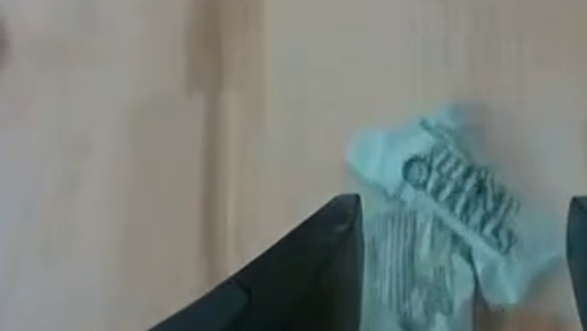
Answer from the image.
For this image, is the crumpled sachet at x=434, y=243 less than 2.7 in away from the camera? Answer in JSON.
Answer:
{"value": false}
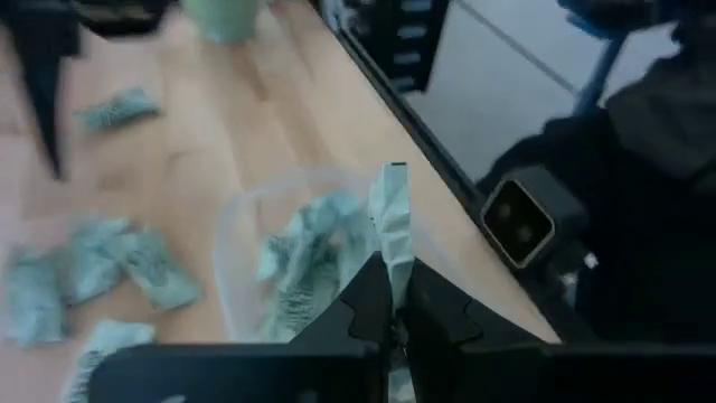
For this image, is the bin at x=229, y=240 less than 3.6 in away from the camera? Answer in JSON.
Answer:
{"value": false}
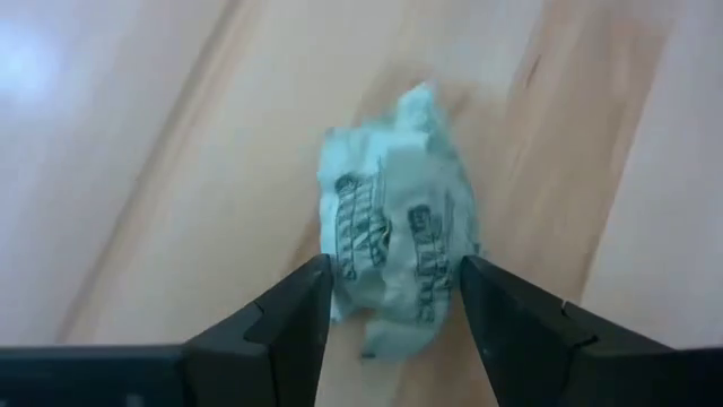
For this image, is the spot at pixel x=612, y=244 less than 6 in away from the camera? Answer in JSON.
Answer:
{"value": true}
